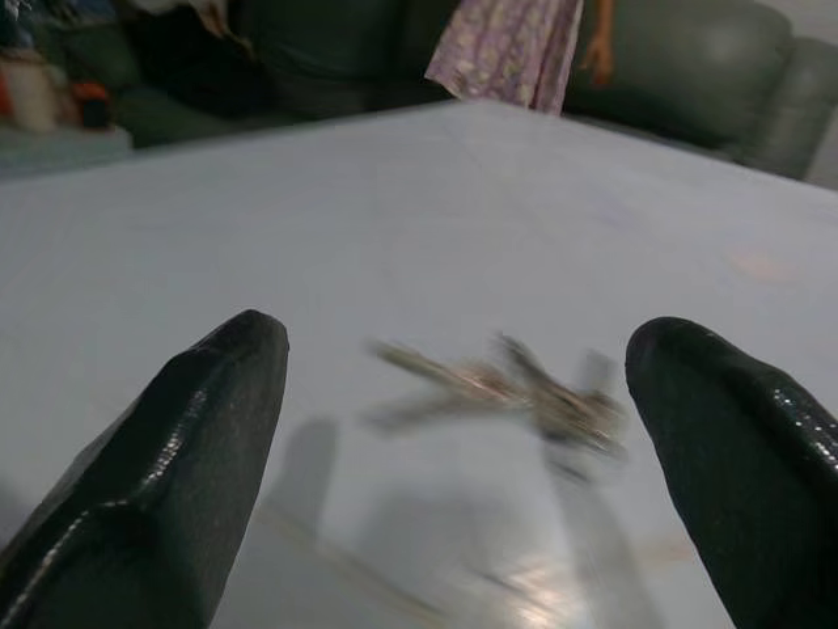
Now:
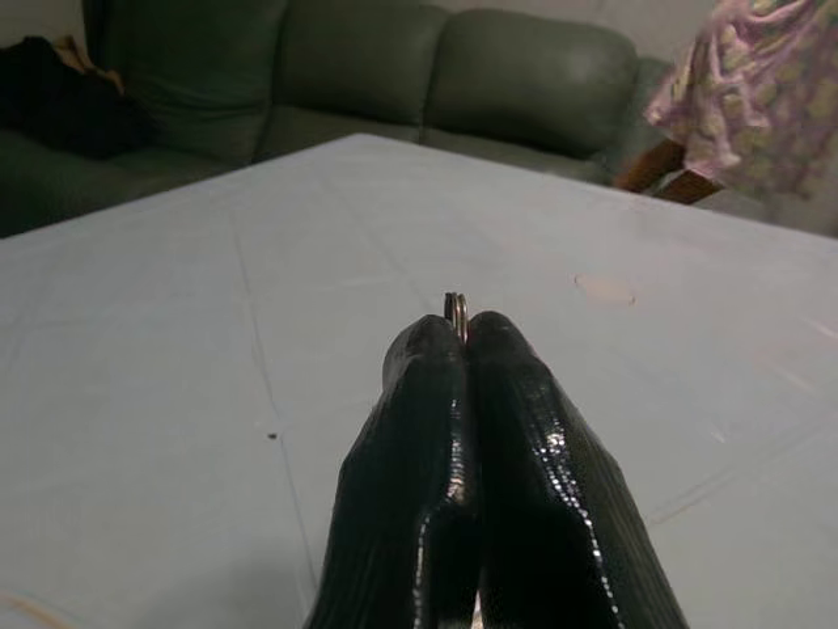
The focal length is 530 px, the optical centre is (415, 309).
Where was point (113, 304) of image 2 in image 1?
[255, 220]
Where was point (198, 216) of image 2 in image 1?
[330, 155]
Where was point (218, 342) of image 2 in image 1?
[354, 264]
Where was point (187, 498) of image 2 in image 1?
[329, 400]
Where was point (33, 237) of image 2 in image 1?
[184, 157]
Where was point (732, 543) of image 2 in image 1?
out of view
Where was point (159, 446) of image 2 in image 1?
[300, 348]
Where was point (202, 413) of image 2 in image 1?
[341, 325]
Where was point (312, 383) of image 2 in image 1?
[449, 313]
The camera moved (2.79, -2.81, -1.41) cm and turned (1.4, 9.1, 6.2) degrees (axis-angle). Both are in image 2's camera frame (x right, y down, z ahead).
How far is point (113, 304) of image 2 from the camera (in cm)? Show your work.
In image 1: (255, 220)
Lens distortion: small
Without the rotation = (255, 220) rotated by (-1.4, -9.1, -6.2) degrees = (150, 252)
Shift in y = 252 - 304 = -52 px
Pixels from centre = 252 - 309 = -57 px
Depth = (focal length * move down - pixels from centre * move ahead) / shift = (530 * (-2.81) - (-57) * (-1.41)) / (-52) = (-1489.3 - 80.37) / (-52) = -1569.67 / (-52) = 30.2 cm
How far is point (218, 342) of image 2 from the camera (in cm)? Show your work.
In image 1: (354, 264)
Lens distortion: small
Without the rotation = (354, 264) rotated by (-1.4, -9.1, -6.2) degrees = (263, 287)
Shift in y = 287 - 342 = -55 px
Pixels from centre = 287 - 309 = -22 px
Depth = (focal length * move down - pixels from centre * move ahead) / shift = (530 * (-2.81) - (-22) * (-1.41)) / (-55) = (-1489.3 - 31.02) / (-55) = -1520.32 / (-55) = 27.6 cm
